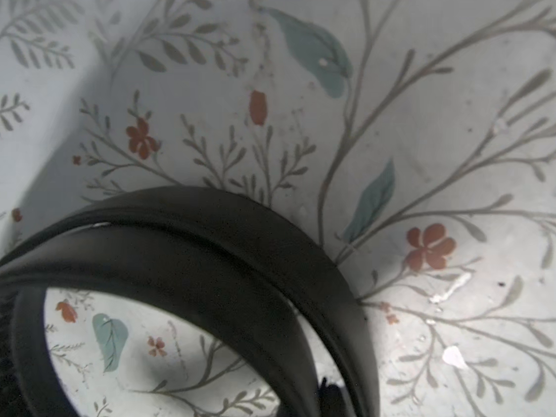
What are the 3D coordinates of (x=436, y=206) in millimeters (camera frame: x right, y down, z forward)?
(49, -1, 97)

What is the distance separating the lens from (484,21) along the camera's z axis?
8.1 centimetres

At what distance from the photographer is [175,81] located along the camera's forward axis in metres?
0.118

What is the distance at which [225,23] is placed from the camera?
0.106 m

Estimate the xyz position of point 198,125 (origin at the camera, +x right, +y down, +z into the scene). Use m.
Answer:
(-0.027, -0.026, 0.119)

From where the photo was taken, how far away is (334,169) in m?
0.106

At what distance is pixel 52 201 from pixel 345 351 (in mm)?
136

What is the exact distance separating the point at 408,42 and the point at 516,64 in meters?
0.028

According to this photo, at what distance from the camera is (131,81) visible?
124 mm

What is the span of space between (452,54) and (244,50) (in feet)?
0.201

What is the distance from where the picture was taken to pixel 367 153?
0.100m

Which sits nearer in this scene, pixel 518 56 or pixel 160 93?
pixel 518 56

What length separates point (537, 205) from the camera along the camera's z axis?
8.7cm

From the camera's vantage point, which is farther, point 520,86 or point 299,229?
point 299,229

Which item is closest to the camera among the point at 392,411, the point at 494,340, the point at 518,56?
the point at 518,56

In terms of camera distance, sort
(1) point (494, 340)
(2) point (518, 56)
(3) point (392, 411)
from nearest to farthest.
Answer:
(2) point (518, 56), (1) point (494, 340), (3) point (392, 411)

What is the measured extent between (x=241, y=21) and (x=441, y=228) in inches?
3.36

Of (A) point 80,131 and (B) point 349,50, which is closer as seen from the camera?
(B) point 349,50

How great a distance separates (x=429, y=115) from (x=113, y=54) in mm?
107

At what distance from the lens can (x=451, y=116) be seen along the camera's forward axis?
8.9 cm

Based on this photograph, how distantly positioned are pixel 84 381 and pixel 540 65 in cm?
23.0

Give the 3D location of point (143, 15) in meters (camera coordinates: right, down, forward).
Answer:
(-0.043, -0.059, 0.115)

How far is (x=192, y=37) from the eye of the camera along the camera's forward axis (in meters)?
0.111
